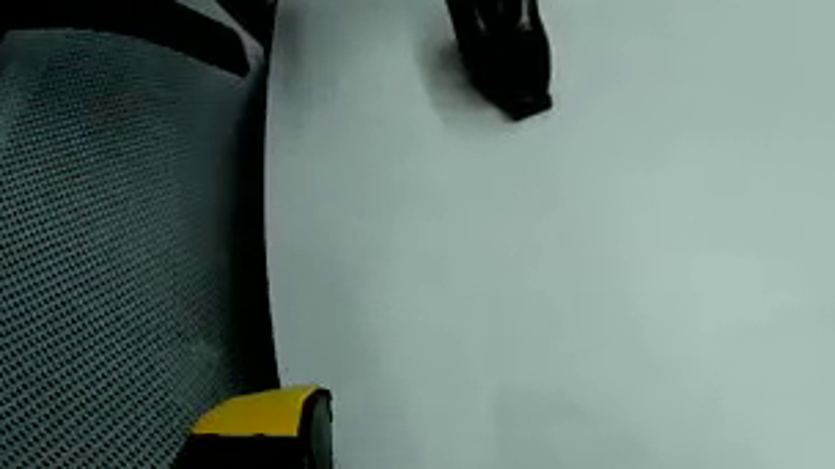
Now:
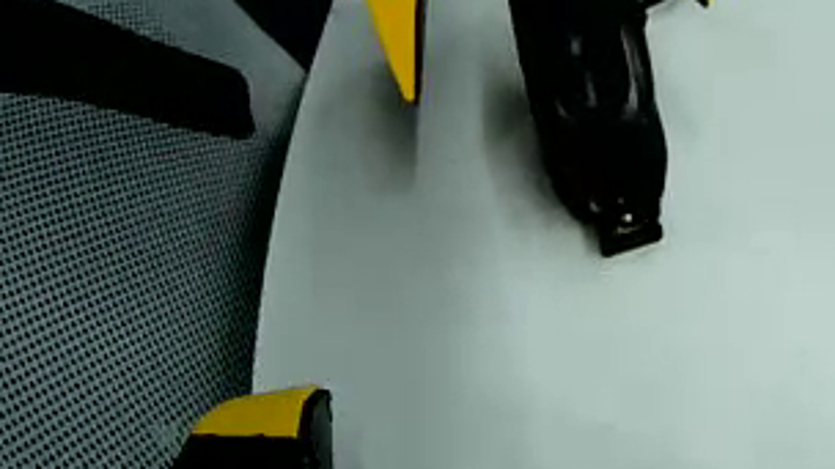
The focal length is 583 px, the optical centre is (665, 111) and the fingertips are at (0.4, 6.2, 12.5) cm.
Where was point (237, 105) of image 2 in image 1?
[238, 48]
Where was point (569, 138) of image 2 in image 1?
[485, 49]
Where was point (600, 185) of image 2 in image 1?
[505, 79]
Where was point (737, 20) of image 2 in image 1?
out of view
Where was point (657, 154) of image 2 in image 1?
[544, 56]
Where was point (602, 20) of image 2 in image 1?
out of view
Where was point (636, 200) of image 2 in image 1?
[529, 81]
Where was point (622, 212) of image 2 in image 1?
[523, 95]
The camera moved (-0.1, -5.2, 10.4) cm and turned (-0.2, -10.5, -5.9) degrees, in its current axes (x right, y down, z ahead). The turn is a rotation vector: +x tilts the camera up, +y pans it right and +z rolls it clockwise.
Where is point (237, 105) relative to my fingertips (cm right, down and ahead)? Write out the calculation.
In image 1: (238, 48)
Lens distortion: too large to triangulate
Estimated depth ≈ 21.1 cm
Right of the camera ≈ -19.2 cm
Down from the camera ≈ -0.3 cm
From the fingertips = (right, down, depth) - fingertips = (-19.2, -0.3, 21.1) - (0.4, 6.2, 12.5) = (-19.6, -6.5, 8.6) cm
Would closing now pinch that exact spot? no
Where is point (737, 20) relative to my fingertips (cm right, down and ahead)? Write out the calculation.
In image 1: out of view, so can't triangulate
Estimated depth ≈ 31.7 cm
Right of the camera = (x - centre x) × depth / focal length = (737 - 665) × 31.7 / 583 = 3.9 cm
Down from the camera = (y - centre y) × depth / focal length = (20 - 111) × 31.7 / 583 = -4.9 cm
From the fingertips = (right, down, depth) - fingertips = (3.9, -4.9, 31.7) - (0.4, 6.2, 12.5) = (3.5, -11.1, 19.2) cm
Would closing now pinch that exact spot? no
